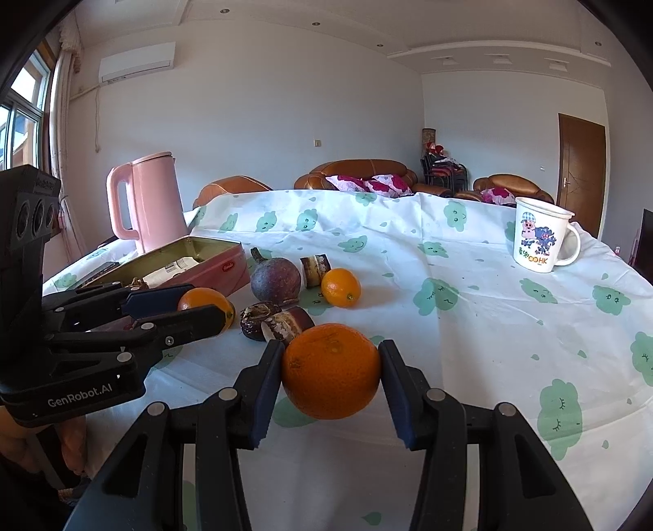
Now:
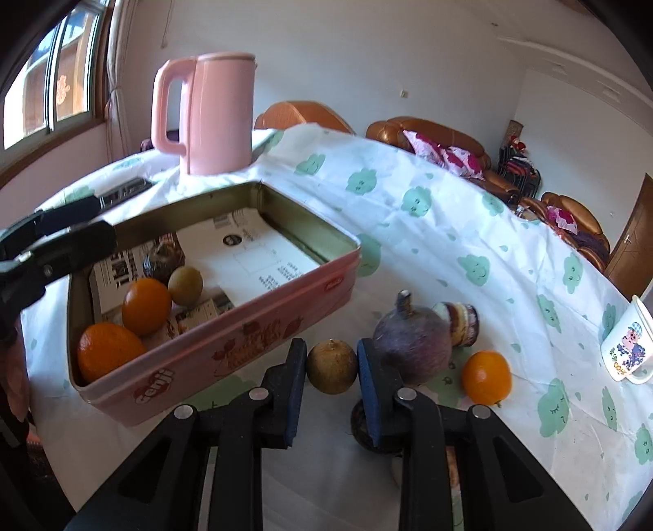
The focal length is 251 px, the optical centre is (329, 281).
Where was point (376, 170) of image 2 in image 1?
[275, 210]
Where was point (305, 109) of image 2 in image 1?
[229, 184]
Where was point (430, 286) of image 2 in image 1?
hidden
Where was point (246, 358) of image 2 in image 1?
hidden
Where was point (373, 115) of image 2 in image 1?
[297, 173]
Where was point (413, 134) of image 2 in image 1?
[335, 177]
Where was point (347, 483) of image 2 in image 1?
[241, 360]
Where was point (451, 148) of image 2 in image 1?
[374, 177]
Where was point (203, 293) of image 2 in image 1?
hidden
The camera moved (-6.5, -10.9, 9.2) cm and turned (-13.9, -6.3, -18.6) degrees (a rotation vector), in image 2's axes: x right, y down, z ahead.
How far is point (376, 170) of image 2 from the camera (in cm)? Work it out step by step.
Same point in image 1: (275, 210)
Lens distortion: too large to triangulate
Estimated depth ≈ 37.3 cm
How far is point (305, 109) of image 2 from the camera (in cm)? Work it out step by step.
Same point in image 1: (229, 184)
Lens distortion: too large to triangulate
Estimated depth ≈ 115.8 cm
